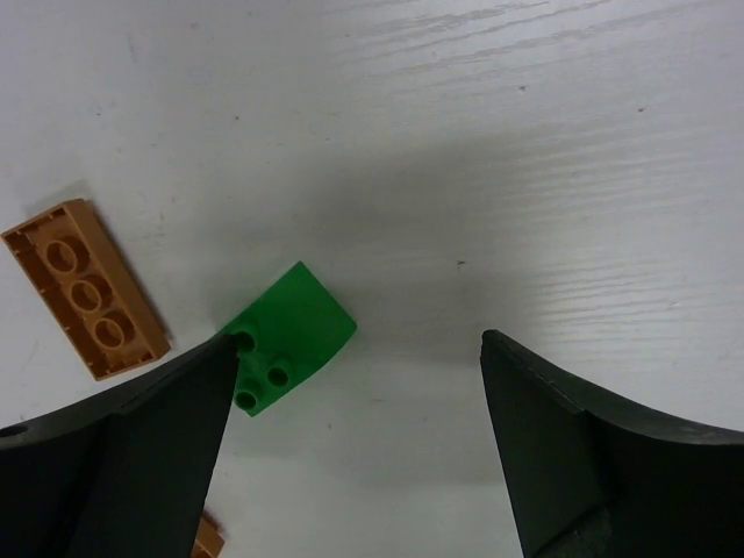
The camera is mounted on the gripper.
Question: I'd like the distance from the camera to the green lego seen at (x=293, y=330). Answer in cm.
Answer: Approx. 15 cm

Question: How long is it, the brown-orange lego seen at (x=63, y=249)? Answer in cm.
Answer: Approx. 6 cm

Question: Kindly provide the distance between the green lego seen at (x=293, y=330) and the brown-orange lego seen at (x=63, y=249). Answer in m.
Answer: Approx. 0.09 m

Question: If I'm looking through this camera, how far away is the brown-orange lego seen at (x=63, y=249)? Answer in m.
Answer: Approx. 0.16 m

